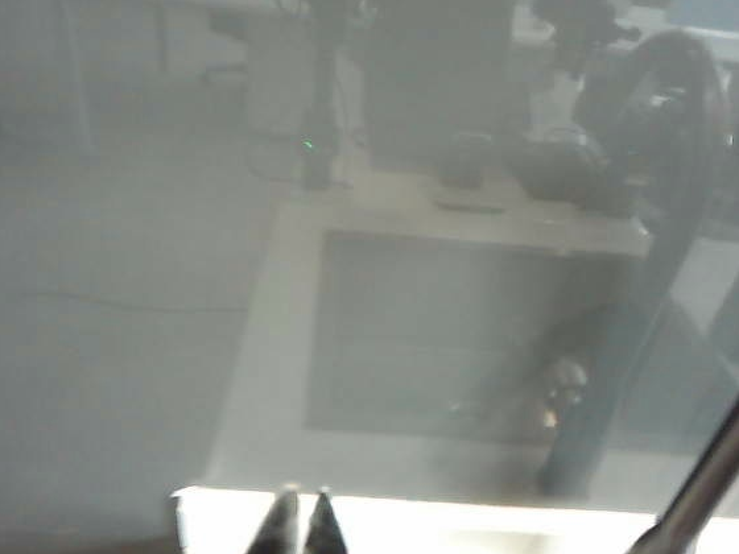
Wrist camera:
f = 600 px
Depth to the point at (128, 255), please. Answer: The point at (128, 255) sits about 13.4 inches away.
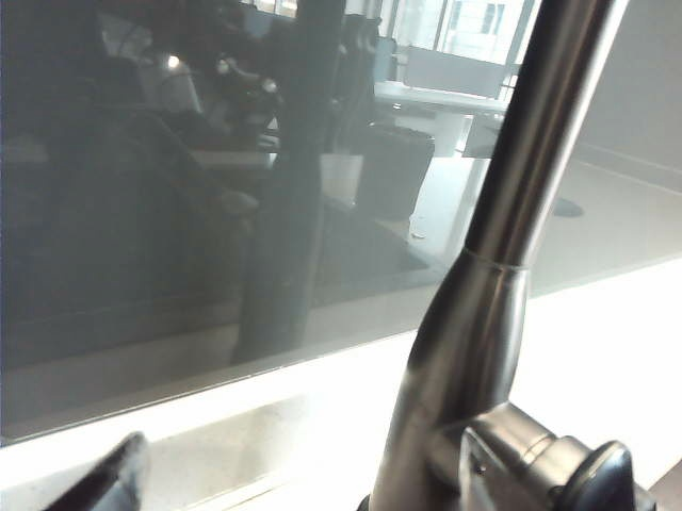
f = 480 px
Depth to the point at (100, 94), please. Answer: The point at (100, 94) sits about 5.5 inches away.
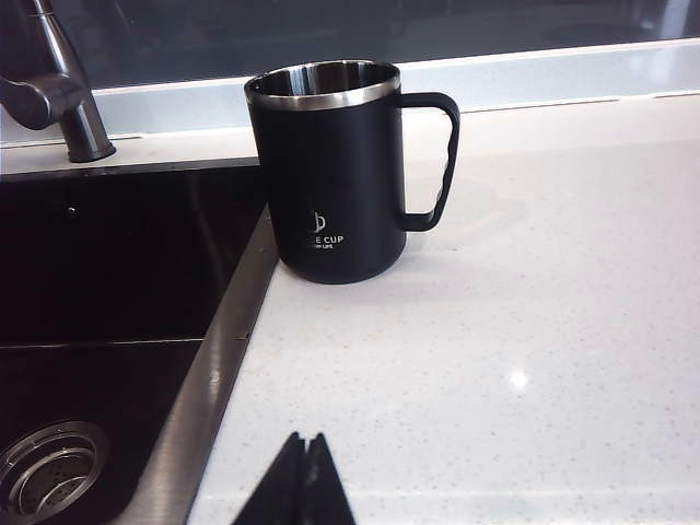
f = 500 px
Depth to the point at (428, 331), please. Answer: The point at (428, 331) sits about 10.0 inches away.
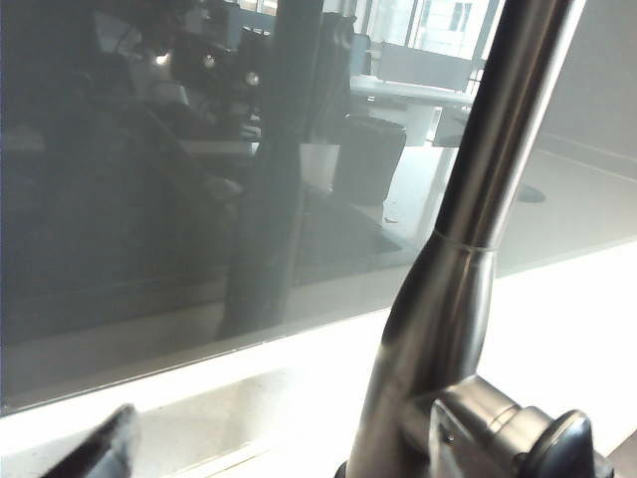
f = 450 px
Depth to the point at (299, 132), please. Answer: The point at (299, 132) sits about 7.5 inches away.
